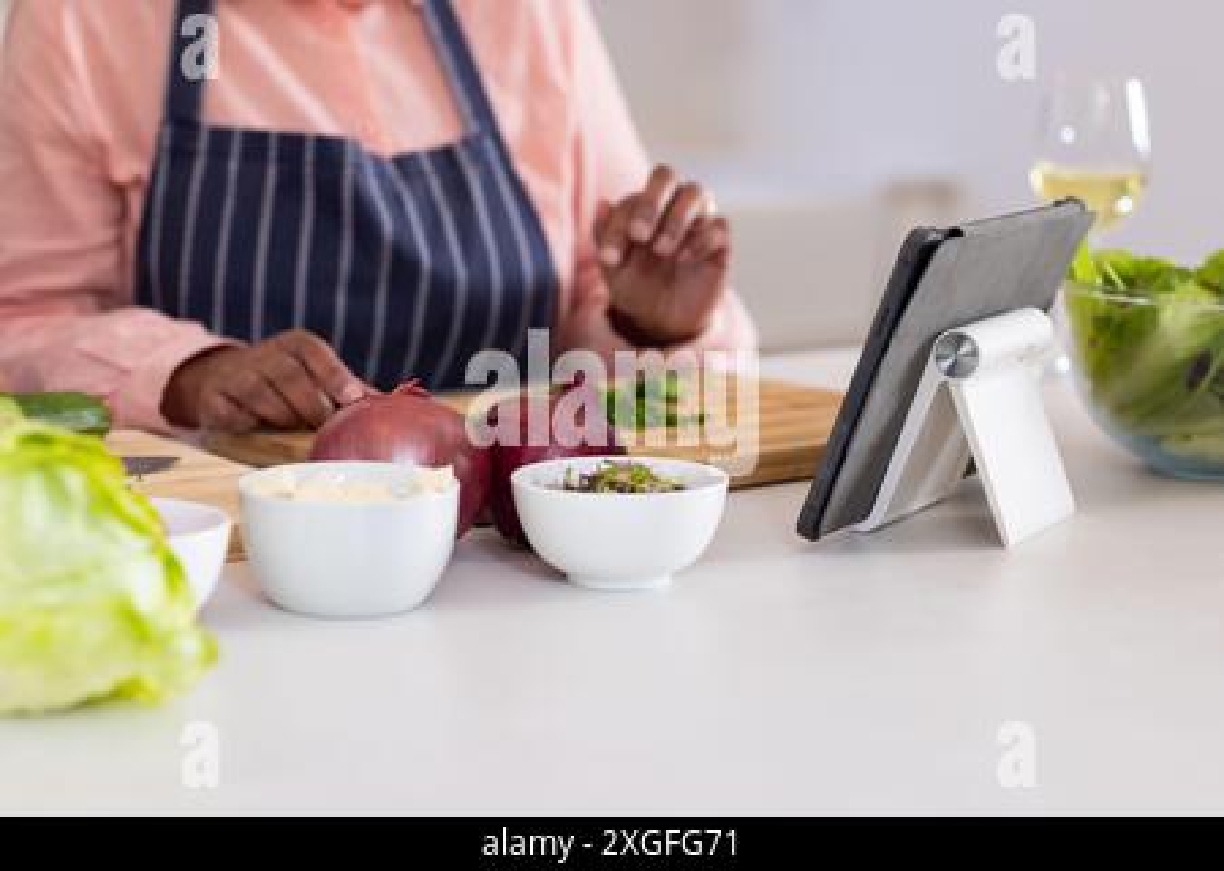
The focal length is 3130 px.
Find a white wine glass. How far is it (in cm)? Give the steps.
Pixel: (1094, 148)
Edge pixels: (1092, 80), (1100, 232)
Span in the image = √((1100 − 1092)² + (232 − 80)²) = 152 px
Real span ≈ 10.7 cm
Depth = focal length × real span / span in the image = 3130 × 10.7 / 152 = 220.3 cm
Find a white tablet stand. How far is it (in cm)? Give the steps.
Pixel: (983, 428)
Edge pixels: (1005, 545), (1010, 314)
Span in the image = √((1010 − 1005)² + (545 − 314)²) = 231 px
Real span ≈ 12.5 cm
Depth = focal length × real span / span in the image = 3130 × 12.5 / 231 = 169.4 cm
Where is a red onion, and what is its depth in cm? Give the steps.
Pixel: (409, 442)
Edge pixels: (335, 415), (488, 472)
Span in the image = √((488 − 335)² + (472 − 415)²) = 163 px
Real span ≈ 8.4 cm
Depth = focal length × real span / span in the image = 3130 × 8.4 / 163 = 161.3 cm
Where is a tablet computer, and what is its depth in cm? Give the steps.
Pixel: (915, 327)
Edge pixels: (798, 526), (1070, 200)
Span in the image = √((1070 − 798)² + (526 − 200)²) = 425 px
Real span ≈ 22.3 cm
Depth = focal length × real span / span in the image = 3130 × 22.3 / 425 = 164.2 cm
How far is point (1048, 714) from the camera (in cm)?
138.7
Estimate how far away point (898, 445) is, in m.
1.674
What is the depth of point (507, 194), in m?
2.300
